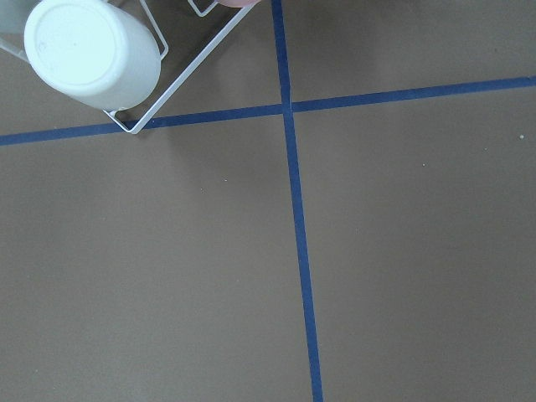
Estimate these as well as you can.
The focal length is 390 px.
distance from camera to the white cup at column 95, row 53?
222mm
